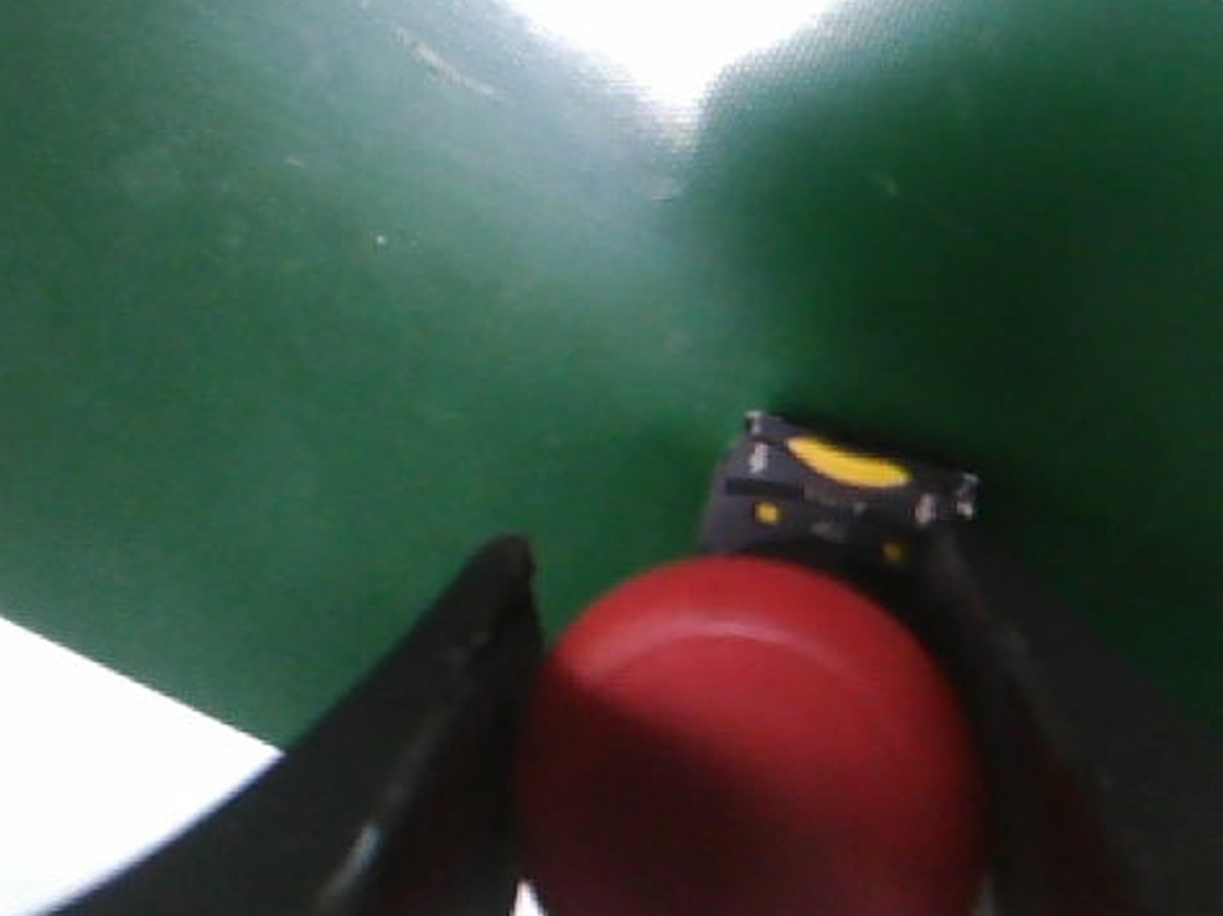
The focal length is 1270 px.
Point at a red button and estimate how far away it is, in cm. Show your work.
Location: (748, 756)
Endpoints: (521, 747), (970, 747)
Size in the image = 970 - 521 = 449 px
True size ~ 3.3 cm
Distance from the camera = focal length * true size / size in the image = 1270 * 3.3 / 449 = 9.3 cm
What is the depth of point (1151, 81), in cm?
16.3
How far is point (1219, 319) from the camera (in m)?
0.165
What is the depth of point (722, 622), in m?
0.093
